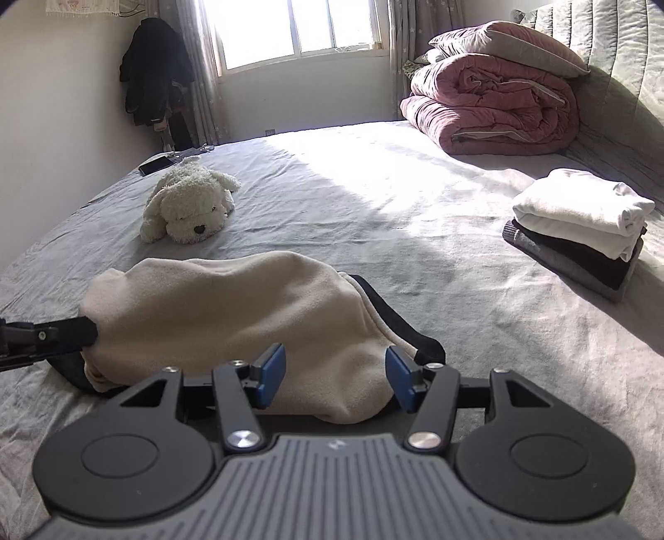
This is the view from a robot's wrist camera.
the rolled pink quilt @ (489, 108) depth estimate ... 725 mm
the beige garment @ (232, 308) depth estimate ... 178 mm
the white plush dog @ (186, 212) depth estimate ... 493 mm
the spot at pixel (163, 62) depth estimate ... 1712 mm
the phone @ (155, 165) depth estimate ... 1358 mm
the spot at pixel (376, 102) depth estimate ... 2150 mm
